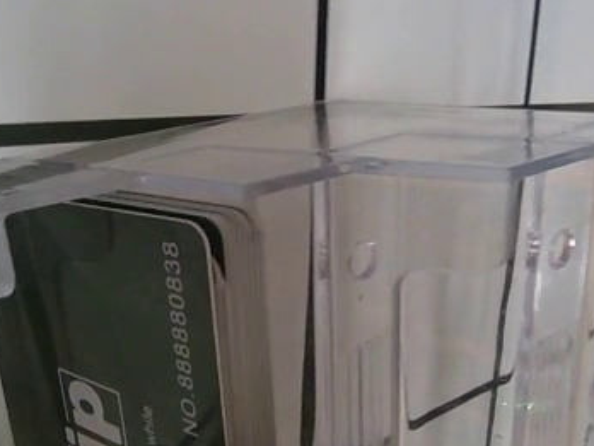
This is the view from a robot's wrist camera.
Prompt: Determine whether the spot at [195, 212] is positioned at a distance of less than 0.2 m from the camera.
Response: Yes

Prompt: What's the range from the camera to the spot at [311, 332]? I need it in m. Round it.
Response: 0.18

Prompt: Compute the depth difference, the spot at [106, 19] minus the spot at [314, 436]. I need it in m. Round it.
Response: -0.06

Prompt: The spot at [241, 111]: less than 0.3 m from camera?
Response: Yes

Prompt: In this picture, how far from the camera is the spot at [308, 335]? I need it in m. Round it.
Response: 0.17

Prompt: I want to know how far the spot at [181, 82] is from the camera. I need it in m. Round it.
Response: 0.14

